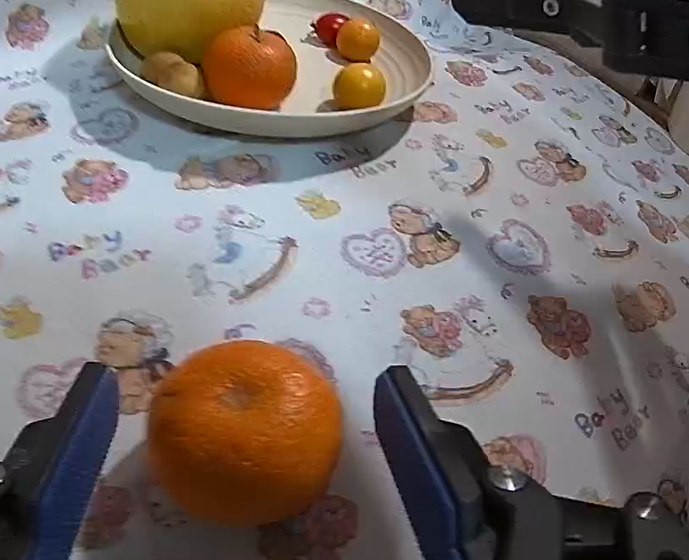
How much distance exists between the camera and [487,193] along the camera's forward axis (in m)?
0.257

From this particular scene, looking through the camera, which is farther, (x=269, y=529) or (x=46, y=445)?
(x=269, y=529)

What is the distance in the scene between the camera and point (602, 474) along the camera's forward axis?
0.542 feet

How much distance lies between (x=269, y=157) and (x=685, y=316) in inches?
9.07

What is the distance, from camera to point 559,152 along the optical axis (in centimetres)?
30.4

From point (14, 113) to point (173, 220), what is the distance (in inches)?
5.17

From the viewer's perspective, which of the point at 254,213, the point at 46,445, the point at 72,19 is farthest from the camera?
the point at 72,19

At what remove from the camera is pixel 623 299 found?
22.7 cm

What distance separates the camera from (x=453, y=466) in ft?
0.264

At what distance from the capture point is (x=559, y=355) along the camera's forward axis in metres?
0.198

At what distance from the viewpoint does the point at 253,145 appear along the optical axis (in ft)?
0.810

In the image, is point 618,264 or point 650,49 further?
point 618,264

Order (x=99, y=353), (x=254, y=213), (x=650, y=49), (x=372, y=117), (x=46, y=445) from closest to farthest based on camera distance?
(x=46, y=445) < (x=650, y=49) < (x=99, y=353) < (x=254, y=213) < (x=372, y=117)

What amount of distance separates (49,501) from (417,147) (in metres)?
0.249

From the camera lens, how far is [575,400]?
18.5 cm

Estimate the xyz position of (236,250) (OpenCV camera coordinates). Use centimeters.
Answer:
(-4.2, -1.1, 20.0)

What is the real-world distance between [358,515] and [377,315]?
0.076 meters

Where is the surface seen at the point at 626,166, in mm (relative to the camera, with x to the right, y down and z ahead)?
(210, -76, 335)

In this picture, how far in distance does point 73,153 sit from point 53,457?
19.5 cm

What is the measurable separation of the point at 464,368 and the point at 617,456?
72 millimetres

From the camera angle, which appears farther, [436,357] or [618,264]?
[618,264]

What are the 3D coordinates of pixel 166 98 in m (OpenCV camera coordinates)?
(-0.080, -0.084, 0.220)

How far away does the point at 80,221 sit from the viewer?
0.193 m
